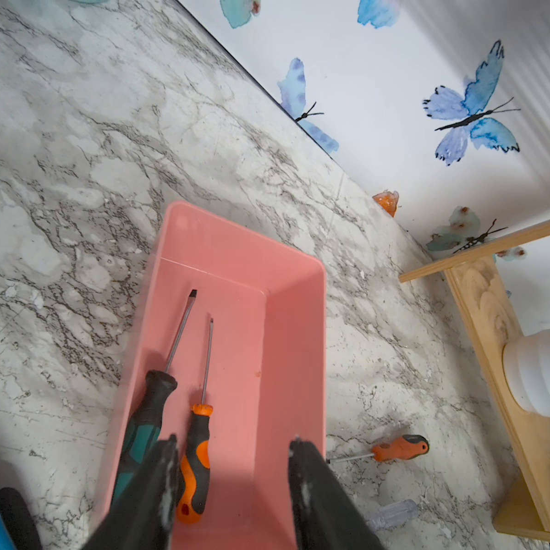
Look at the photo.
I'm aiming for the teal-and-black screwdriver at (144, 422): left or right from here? left
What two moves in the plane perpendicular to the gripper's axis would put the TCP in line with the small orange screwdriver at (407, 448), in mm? 210 millimeters right, 247 millimeters down
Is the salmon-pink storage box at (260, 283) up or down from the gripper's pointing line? down
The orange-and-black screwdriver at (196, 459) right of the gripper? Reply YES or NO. NO
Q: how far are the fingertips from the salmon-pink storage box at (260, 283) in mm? about 242 millimeters
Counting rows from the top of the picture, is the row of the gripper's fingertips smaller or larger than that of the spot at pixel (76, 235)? larger
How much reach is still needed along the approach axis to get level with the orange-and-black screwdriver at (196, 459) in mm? about 96 millimeters
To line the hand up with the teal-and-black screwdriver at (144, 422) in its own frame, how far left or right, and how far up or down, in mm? 65 millimeters left, 104 millimeters down
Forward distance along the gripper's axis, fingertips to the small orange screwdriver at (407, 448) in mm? about 183 millimeters
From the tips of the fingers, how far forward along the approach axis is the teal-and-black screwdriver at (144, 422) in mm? about 98 millimeters
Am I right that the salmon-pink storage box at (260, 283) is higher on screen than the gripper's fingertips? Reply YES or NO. YES
